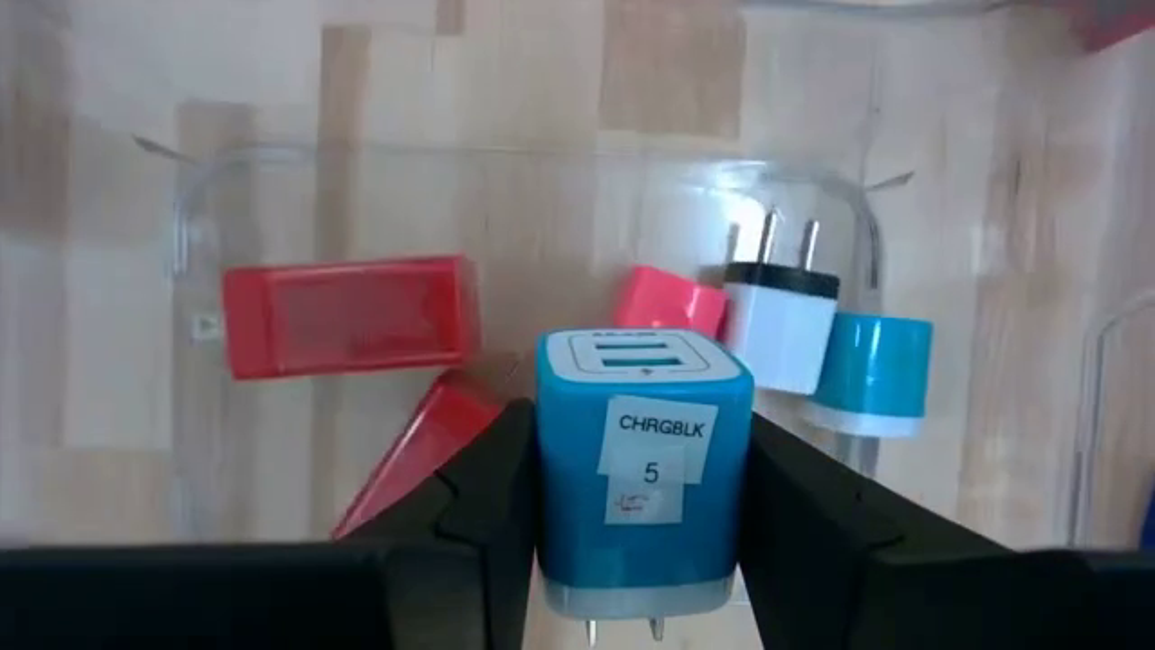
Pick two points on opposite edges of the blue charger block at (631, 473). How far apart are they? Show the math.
True span ≈ 2.8 cm
Endpoints: (543, 474), (741, 472)
Span in pixels = √((741 - 543)² + (474 - 472)²) = 198 px
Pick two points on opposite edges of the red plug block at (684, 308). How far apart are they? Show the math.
True span ≈ 2.7 cm
Endpoints: (623, 293), (720, 318)
Span in pixels = √((720 - 623)² + (318 - 293)²) = 100 px
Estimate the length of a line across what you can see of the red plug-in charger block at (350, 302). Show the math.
True span ≈ 2.6 cm
Endpoints: (348, 262), (354, 370)
Span in pixels = √((354 - 348)² + (370 - 262)²) = 108 px
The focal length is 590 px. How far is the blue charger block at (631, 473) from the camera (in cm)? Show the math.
Depth = focal length × true span / span in pixels = 590 × 2.8 / 198 = 8.3 cm
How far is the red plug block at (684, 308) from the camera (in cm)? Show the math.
Depth = focal length × true span / span in pixels = 590 × 2.7 / 100 = 15.9 cm
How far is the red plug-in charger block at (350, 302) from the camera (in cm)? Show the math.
Depth = focal length × true span / span in pixels = 590 × 2.6 / 108 = 14.2 cm
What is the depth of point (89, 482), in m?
0.187
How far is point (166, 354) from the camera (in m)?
0.186
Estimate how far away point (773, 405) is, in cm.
19.7
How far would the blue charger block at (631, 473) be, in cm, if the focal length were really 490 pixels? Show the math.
Depth = focal length × true span / span in pixels = 490 × 2.8 / 198 = 6.9 cm
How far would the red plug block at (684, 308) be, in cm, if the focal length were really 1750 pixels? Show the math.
Depth = focal length × true span / span in pixels = 1750 × 2.7 / 100 = 47.2 cm
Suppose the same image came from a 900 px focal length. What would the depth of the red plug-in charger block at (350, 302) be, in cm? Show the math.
Depth = focal length × true span / span in pixels = 900 × 2.6 / 108 = 21.7 cm
